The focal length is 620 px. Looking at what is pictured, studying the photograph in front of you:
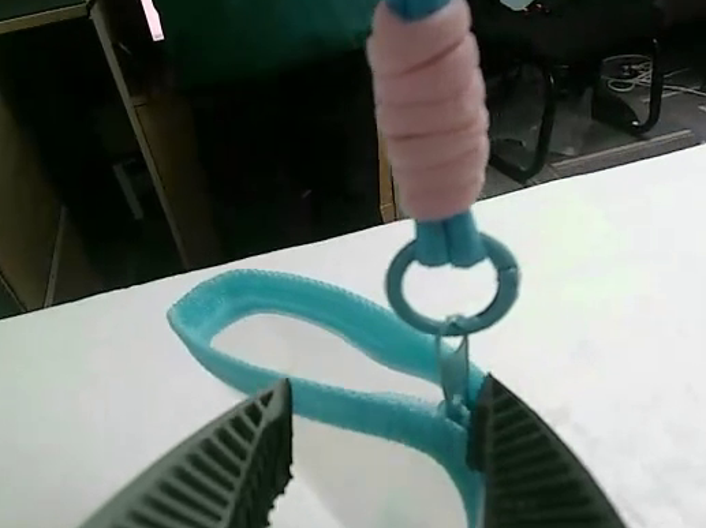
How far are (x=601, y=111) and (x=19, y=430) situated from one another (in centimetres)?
196.6

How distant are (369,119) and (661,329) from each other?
0.789m

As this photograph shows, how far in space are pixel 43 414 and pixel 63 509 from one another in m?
0.084

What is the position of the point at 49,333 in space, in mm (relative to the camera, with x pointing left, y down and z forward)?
(243, 56, 485)

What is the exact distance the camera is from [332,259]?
1.565ft

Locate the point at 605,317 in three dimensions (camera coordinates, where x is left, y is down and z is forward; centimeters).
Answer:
(-15.6, 3.3, 39.1)

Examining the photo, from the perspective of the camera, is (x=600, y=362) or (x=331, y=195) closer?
(x=600, y=362)

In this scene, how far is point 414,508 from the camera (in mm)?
327

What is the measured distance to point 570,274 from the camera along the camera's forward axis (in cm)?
42.1

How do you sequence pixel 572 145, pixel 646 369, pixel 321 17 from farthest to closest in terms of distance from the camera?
pixel 572 145
pixel 321 17
pixel 646 369

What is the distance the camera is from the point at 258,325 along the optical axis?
0.445 m

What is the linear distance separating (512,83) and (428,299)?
1.965m

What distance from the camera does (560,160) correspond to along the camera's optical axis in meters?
1.859

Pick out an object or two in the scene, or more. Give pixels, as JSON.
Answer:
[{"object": "pink wrap", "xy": [433, 107]}, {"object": "ring", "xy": [454, 287]}]

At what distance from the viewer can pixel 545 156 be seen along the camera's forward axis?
1833mm

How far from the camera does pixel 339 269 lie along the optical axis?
46.7 cm

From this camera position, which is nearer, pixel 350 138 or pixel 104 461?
pixel 104 461

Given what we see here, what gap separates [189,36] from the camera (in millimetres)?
928
